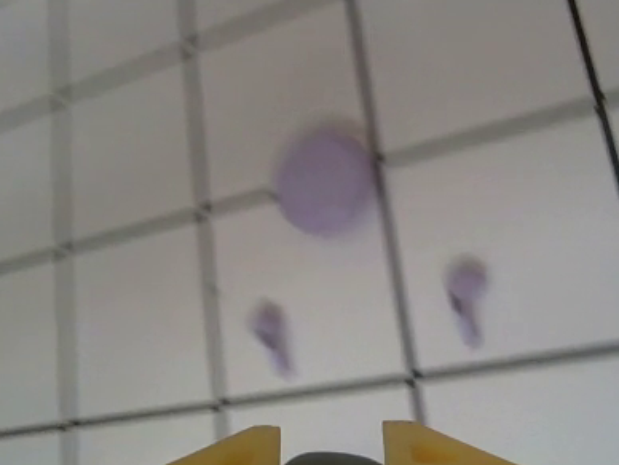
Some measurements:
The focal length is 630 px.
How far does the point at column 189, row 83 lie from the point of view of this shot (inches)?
14.1 inches
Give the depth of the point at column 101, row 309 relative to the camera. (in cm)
35.5 centimetres
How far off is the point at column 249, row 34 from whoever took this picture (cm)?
34.6 centimetres
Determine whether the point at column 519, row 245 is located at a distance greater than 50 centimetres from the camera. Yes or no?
no
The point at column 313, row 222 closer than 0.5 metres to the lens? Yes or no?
yes
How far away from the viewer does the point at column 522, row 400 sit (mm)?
253 millimetres
